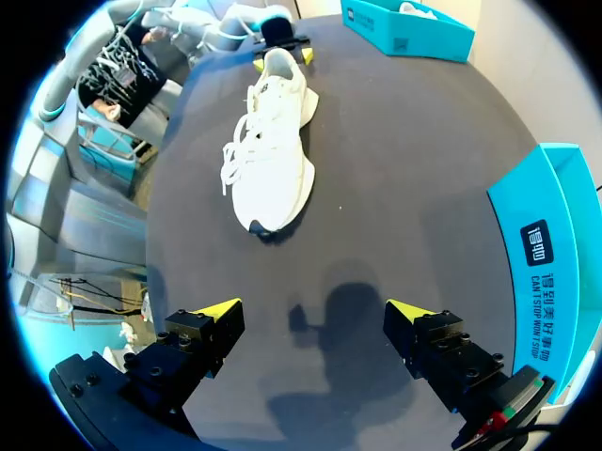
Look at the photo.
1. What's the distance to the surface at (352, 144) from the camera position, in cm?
Approximately 27.7 centimeters
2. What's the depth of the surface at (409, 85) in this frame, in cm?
Approximately 29.3 centimeters
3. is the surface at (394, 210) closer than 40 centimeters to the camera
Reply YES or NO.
YES
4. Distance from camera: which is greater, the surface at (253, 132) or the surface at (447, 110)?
The surface at (447, 110)
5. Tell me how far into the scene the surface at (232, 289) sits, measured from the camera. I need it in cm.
Approximately 25.6 centimeters
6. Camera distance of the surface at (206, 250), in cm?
Approximately 27.8 centimeters
